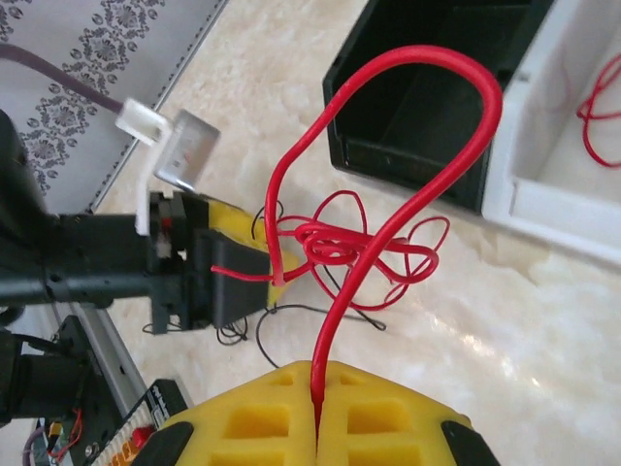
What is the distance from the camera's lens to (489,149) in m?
0.197

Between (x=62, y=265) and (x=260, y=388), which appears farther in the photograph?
(x=62, y=265)

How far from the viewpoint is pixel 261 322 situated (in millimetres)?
320

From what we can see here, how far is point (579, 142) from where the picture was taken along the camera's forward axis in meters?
0.227

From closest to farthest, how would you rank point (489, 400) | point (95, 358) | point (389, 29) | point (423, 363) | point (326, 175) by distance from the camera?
point (489, 400), point (423, 363), point (389, 29), point (326, 175), point (95, 358)

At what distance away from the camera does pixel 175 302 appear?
0.227 metres

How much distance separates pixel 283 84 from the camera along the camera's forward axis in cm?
41.3

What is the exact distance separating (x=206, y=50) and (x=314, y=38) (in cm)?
20.6

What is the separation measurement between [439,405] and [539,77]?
0.571 ft

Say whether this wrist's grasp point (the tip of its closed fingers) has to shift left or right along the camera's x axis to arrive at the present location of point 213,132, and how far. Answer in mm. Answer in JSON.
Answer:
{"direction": "left", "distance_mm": 58}

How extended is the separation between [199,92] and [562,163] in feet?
1.434

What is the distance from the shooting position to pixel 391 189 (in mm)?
294

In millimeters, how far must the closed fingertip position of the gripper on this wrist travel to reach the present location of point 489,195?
161

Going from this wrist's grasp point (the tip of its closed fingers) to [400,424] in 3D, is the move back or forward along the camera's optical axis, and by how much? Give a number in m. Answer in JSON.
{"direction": "back", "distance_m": 0.026}

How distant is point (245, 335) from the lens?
0.323m

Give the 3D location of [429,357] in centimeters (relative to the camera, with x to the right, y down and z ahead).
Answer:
(7.4, 7.5, 23.8)

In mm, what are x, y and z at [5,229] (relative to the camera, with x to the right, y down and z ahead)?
(-147, -4, 182)

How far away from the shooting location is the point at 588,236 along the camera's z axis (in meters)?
0.182

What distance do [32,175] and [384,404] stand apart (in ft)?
0.655

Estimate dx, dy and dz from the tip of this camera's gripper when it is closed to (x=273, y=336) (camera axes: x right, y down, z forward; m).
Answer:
(-0.031, 0.045, 0.216)

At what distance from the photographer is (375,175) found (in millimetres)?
268

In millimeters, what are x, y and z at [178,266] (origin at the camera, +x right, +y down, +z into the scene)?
(-80, 18, 231)

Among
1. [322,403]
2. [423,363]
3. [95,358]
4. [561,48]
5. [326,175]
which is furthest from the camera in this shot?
[95,358]

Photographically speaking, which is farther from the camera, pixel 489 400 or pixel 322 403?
pixel 489 400

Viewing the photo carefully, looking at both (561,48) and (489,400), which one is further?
(489,400)

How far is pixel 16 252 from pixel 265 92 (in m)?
0.303

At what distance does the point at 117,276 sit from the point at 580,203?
0.249m
